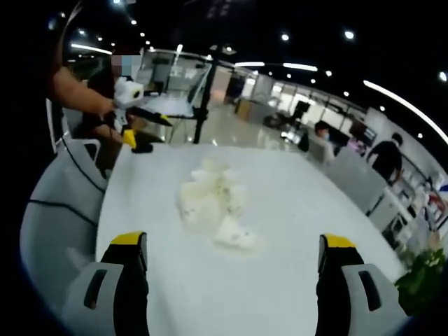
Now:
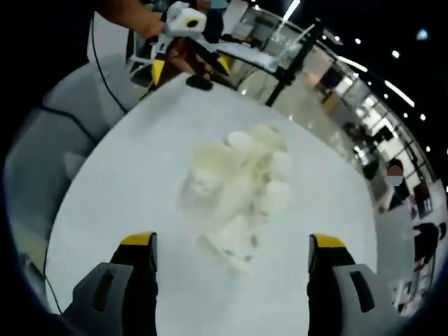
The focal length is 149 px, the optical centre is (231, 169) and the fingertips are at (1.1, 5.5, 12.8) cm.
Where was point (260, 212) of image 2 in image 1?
[235, 209]
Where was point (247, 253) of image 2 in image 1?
[244, 231]
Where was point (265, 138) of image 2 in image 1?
[212, 167]
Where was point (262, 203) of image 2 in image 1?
[232, 203]
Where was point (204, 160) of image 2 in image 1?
[186, 196]
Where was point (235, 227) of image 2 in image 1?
[227, 223]
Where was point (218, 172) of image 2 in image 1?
[198, 200]
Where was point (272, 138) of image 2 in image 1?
[217, 165]
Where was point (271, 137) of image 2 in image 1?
[216, 164]
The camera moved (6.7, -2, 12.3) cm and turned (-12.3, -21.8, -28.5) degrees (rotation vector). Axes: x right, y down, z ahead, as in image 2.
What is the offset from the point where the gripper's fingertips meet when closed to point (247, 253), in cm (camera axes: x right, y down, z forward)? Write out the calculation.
Same point in image 1: (244, 231)
Lens distortion: too large to triangulate
Estimated depth ≈ 18.9 cm
Right of the camera ≈ 2.3 cm
Down from the camera ≈ 12.0 cm
From the fingertips = (right, down, depth) − fingertips = (2.3, 12.0, 18.9) − (1.1, 5.5, 12.8) = (1.2, 6.5, 6.1) cm
Would closing now pinch that exact spot? no
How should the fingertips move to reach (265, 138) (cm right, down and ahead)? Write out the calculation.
Same point in image 1: (212, 167)
Lens distortion: too large to triangulate
Estimated depth ≈ 28.7 cm
Right of the camera ≈ 6.8 cm
Down from the camera ≈ -6.2 cm
From the fingertips = (right, down, depth) − fingertips = (6.8, -6.2, 28.7) − (1.1, 5.5, 12.8) = (5.7, -11.7, 15.9) cm
Would closing now pinch that exact spot? no
